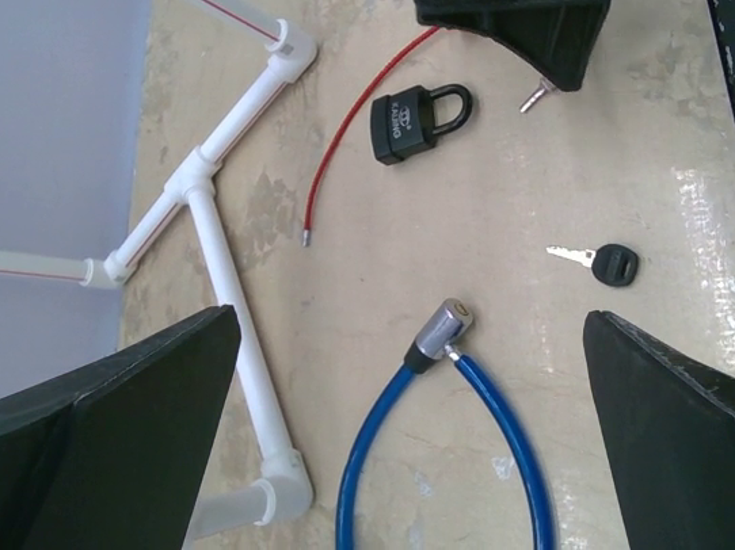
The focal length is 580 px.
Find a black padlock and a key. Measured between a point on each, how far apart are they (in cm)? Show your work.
Black padlock: at (404, 129), depth ≈ 46.8 cm
Key: at (612, 262), depth ≈ 36.9 cm
Difference in the image plane ≈ 17.1 cm
Depth difference = 46.8 - 36.9 = 9.9 cm
Straight-line distance = sqrt(difference in the image plane^2 + depth difference^2) = sqrt(17.1^2 + 9.9^2) = 19.8 cm
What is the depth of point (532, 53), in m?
0.335
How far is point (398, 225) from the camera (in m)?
0.486
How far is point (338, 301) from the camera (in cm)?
50.7
